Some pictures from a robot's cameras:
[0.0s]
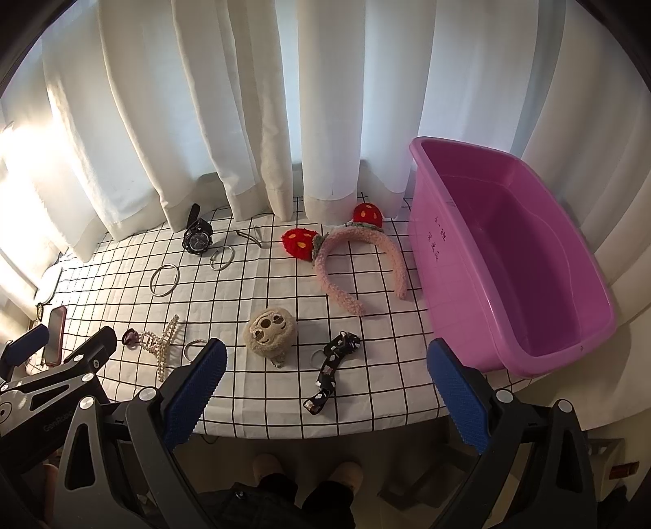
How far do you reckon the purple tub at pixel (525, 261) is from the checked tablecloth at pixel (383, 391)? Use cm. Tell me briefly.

34.8 cm or so.

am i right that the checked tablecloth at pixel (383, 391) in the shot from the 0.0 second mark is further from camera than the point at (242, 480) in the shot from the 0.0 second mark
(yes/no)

No

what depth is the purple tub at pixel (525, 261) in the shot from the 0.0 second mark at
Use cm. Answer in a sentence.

The purple tub at pixel (525, 261) in the shot from the 0.0 second mark sits about 35.9 cm away.

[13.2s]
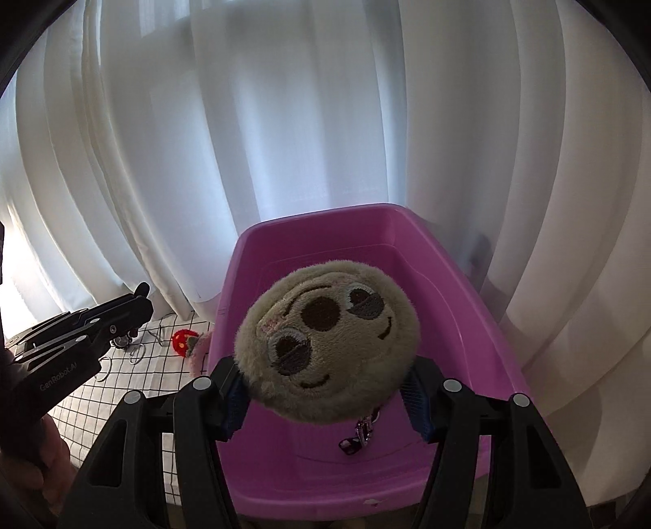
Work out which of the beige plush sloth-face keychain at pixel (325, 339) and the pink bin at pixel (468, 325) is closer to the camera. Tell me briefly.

The nearer one is the beige plush sloth-face keychain.

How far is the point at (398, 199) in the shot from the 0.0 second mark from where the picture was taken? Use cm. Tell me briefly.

44.2 cm or so.

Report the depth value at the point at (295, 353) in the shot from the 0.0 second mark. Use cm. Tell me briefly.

34.7 cm, roughly.

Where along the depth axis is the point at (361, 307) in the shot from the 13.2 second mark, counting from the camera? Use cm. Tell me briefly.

9.2 cm from the camera.

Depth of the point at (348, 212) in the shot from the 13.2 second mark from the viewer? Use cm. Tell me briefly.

The depth is 36.9 cm.

